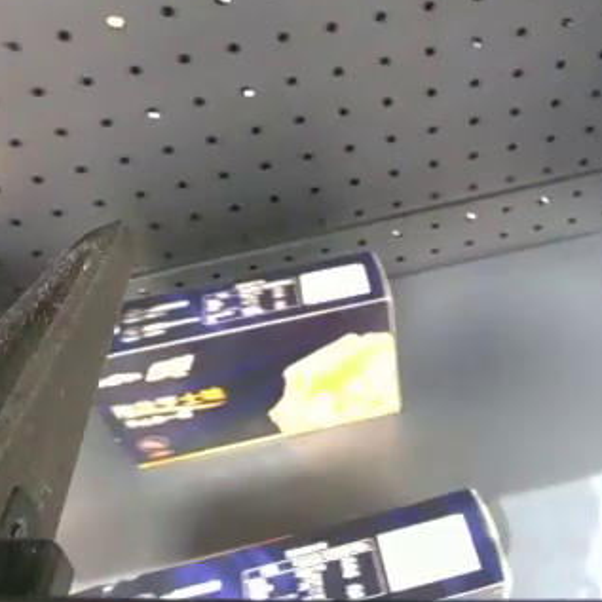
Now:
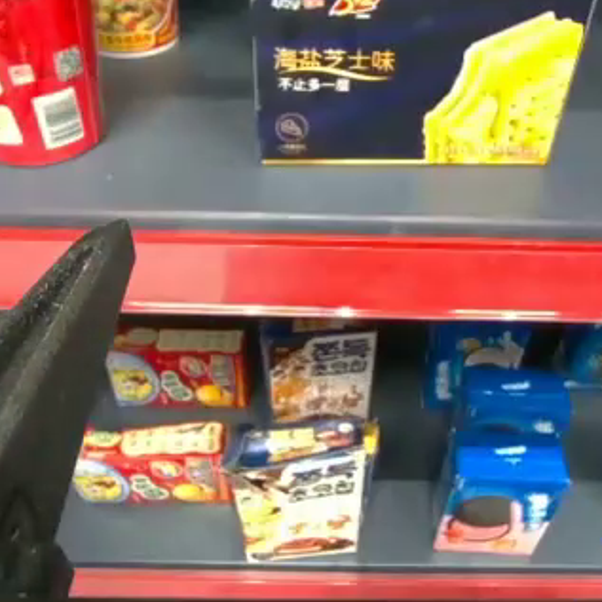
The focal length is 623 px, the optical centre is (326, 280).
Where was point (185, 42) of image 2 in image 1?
hidden
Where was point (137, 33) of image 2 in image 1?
out of view
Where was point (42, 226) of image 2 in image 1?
out of view
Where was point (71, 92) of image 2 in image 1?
out of view
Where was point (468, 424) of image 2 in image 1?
out of view
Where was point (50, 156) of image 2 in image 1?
out of view
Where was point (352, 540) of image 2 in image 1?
out of view
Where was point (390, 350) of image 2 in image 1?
hidden
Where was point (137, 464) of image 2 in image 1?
out of view
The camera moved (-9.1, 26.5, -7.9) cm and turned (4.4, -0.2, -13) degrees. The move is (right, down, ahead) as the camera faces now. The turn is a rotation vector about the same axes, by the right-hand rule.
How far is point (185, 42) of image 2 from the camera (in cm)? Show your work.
Same point in image 1: hidden, so can't triangulate
Depth by eye: about 45.0 cm
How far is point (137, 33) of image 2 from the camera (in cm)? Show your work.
Same point in image 1: out of view, so can't triangulate
Depth by eye: about 42.0 cm
